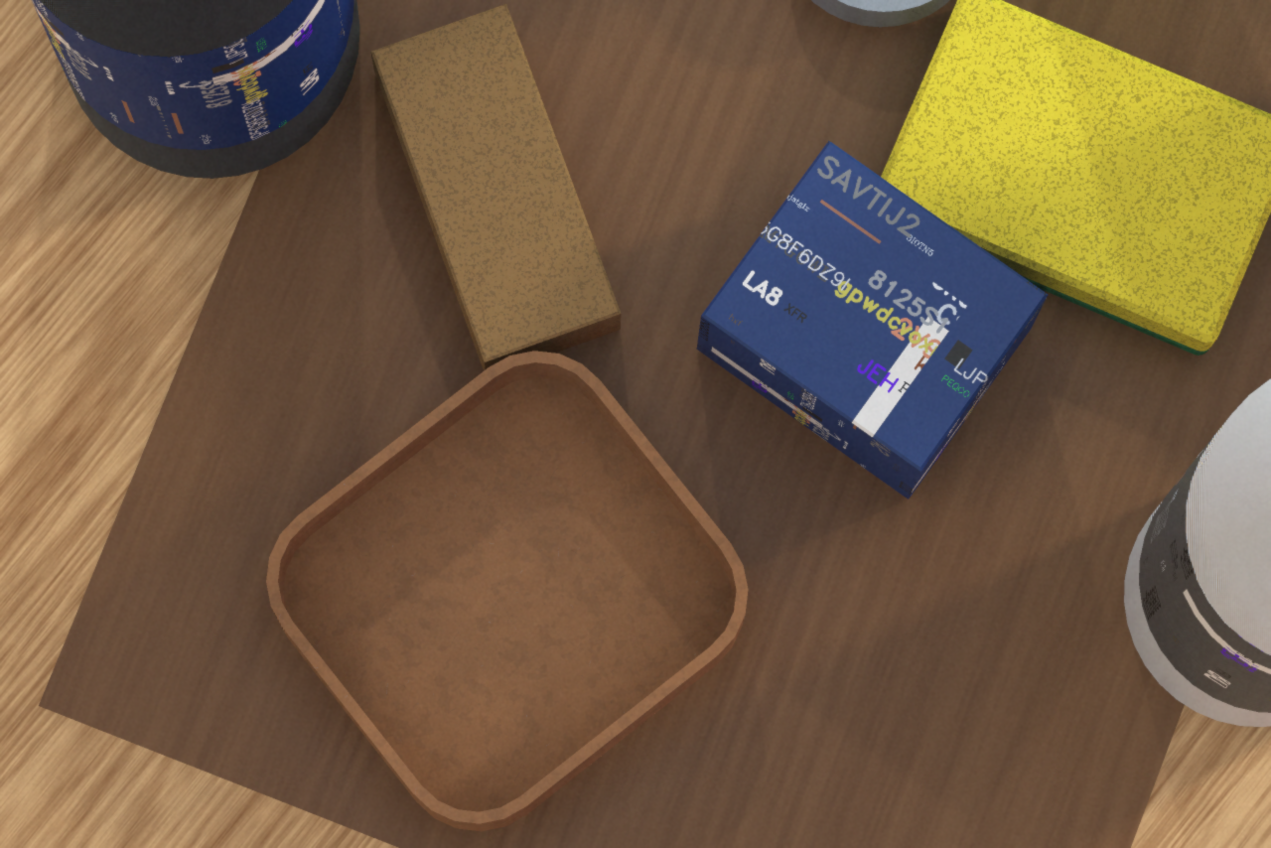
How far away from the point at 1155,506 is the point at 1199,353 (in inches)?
1.83

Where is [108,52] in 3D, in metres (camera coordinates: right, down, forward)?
(-0.139, -0.098, 1.327)

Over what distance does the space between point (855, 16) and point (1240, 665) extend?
24.7 centimetres

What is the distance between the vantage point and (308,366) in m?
1.47

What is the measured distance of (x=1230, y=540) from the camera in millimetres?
1262

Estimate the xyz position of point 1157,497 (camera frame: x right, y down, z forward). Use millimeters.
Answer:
(151, 21, 1461)

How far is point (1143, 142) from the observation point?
1453 millimetres

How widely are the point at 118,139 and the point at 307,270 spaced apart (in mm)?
67

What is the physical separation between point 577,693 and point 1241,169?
0.24 metres

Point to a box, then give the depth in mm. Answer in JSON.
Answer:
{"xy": [868, 319], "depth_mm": 1412}

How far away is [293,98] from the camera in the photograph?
141.5cm

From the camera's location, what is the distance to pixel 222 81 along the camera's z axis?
4.453ft

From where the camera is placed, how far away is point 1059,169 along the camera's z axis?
4.763 feet

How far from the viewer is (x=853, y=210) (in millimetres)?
1417

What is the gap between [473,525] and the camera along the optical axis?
1.46 meters
